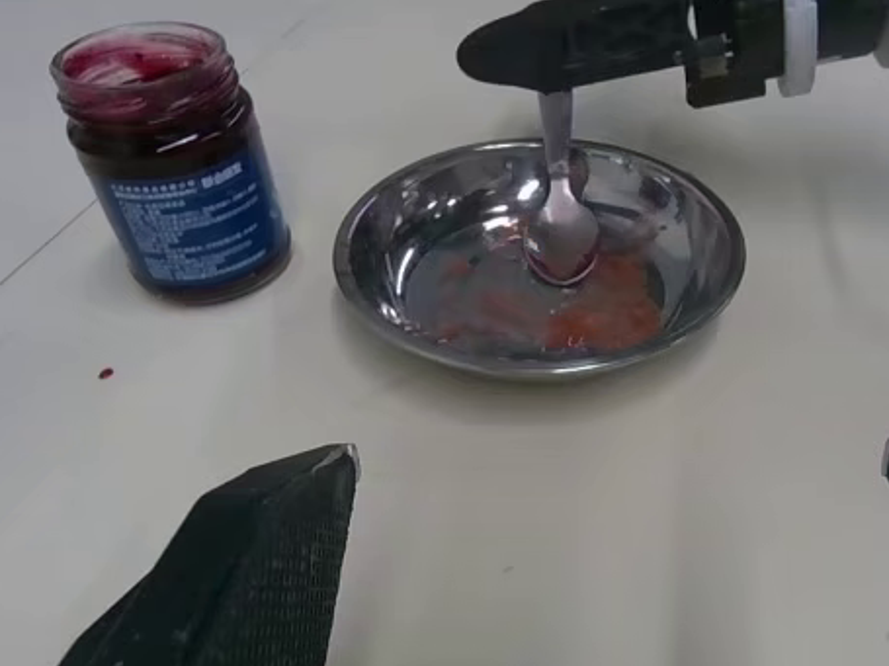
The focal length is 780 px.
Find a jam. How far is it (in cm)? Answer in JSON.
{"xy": [163, 131], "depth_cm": 23.0}
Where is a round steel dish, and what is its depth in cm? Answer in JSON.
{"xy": [432, 272], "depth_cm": 28.2}
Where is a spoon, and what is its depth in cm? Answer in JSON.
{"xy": [563, 233], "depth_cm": 28.4}
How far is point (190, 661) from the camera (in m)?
0.059
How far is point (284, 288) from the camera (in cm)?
28.0
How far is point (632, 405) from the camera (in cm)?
24.0
